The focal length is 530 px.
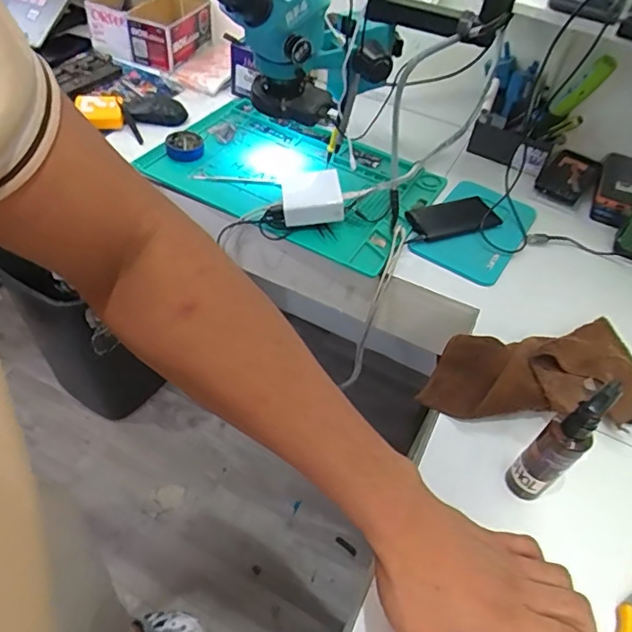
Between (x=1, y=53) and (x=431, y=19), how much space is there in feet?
2.02

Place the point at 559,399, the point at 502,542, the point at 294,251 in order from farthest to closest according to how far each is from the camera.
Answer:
the point at 294,251 → the point at 559,399 → the point at 502,542

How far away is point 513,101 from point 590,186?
0.647 feet

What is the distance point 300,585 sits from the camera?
3.848 feet

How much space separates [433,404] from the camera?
60.3 cm

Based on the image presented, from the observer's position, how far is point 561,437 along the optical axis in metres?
0.46

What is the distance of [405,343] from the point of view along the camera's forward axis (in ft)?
2.64

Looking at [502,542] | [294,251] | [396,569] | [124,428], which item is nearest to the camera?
[396,569]

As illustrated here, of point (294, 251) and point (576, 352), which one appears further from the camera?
point (294, 251)

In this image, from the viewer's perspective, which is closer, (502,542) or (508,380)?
(502,542)

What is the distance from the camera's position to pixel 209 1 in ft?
3.33

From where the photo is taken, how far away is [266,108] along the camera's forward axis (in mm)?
762

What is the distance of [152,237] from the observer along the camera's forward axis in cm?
28.7

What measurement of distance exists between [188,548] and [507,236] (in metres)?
0.96

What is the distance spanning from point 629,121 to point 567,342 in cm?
47.1

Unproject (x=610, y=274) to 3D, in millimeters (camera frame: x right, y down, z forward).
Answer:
(431, -61, 774)

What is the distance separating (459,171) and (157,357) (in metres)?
0.80

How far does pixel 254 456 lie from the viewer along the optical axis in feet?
4.35

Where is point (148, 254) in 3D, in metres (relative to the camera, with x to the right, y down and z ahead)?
(-0.091, -0.033, 0.287)

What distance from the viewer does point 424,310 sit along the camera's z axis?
2.458ft

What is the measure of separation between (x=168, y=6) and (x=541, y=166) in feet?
2.59

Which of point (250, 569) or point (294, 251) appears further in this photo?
point (250, 569)

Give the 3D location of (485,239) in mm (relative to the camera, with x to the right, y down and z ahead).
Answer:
(251, -113, 785)
